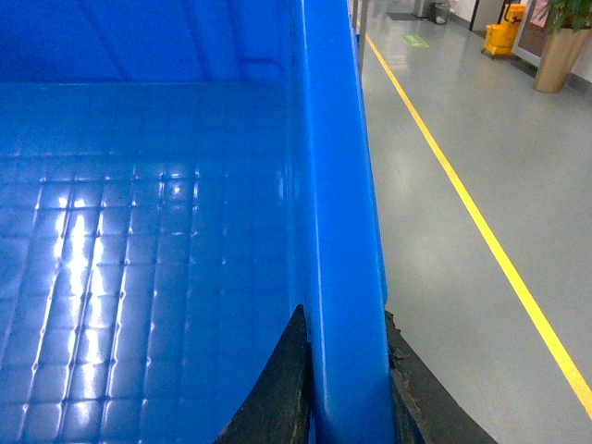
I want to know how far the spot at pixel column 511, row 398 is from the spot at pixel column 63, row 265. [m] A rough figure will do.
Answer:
1.32 metres
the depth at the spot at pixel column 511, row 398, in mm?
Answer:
1151 millimetres
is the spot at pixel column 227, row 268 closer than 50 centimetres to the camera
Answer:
yes
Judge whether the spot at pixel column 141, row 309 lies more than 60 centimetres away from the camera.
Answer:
no
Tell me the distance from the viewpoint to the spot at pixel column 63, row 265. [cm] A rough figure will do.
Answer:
24 centimetres
